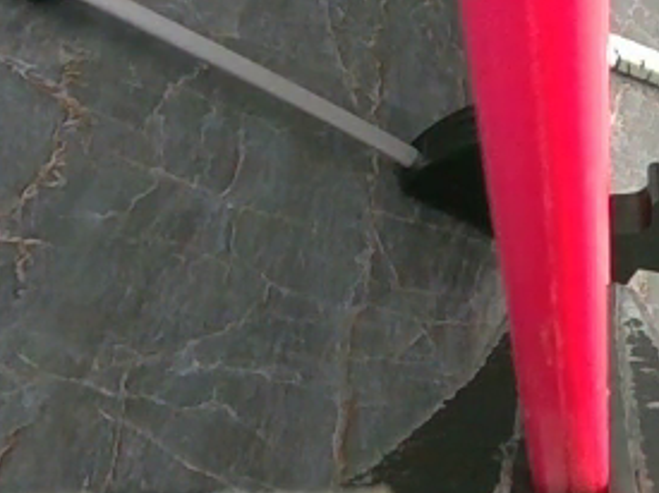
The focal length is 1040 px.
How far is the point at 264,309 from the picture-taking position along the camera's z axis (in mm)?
210

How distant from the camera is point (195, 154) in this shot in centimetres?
21.8

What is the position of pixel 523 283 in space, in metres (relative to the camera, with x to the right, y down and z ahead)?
(0.012, 0.002, 0.064)

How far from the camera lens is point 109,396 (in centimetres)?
18.7

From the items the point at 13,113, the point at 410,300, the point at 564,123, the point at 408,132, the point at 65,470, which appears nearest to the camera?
the point at 564,123

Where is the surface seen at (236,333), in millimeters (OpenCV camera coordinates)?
(-16, 16, 205)

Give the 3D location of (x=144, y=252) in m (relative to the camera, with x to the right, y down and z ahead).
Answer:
(-0.032, 0.001, 0.203)

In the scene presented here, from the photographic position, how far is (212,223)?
213mm

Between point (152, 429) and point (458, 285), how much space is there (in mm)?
80

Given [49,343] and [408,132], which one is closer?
[49,343]

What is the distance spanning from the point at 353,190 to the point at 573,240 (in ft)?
0.577

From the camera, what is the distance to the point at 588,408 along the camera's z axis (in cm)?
7.5

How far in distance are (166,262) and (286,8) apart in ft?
0.255

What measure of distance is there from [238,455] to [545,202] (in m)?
0.143

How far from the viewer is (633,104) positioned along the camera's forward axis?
1.031ft

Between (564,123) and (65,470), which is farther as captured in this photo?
(65,470)

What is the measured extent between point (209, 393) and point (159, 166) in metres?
0.046

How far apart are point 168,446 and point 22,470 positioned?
2.3cm

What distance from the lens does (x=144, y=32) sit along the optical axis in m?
0.226

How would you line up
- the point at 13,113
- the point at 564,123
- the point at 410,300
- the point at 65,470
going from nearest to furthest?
the point at 564,123 < the point at 65,470 < the point at 13,113 < the point at 410,300

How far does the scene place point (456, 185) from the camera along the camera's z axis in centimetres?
24.2

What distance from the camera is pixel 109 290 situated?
0.196 meters

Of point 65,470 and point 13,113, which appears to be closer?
point 65,470
